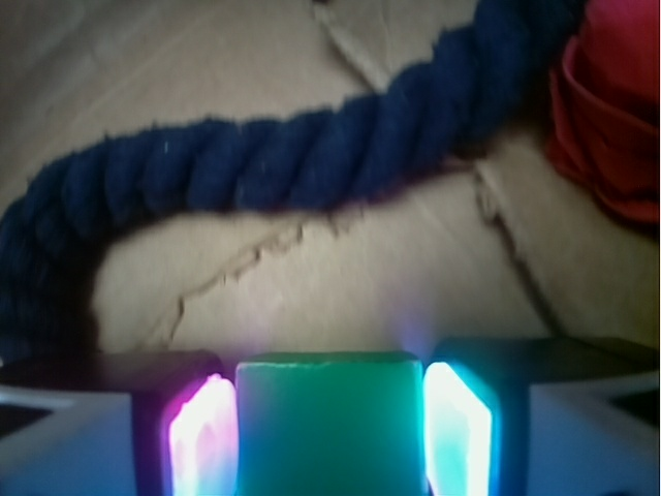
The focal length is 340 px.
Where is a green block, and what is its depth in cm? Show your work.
Position in the image: (332, 421)
Endpoints: (239, 425), (423, 423)
Apparent size = √((423 − 239)² + (425 − 423)²) = 184 px
Actual size ≈ 3.4 cm
Distance = focal length × actual size ÷ apparent size = 340 × 3.4 ÷ 184 = 6.3 cm
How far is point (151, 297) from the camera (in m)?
0.074
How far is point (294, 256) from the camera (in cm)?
7.1
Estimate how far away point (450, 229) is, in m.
0.068
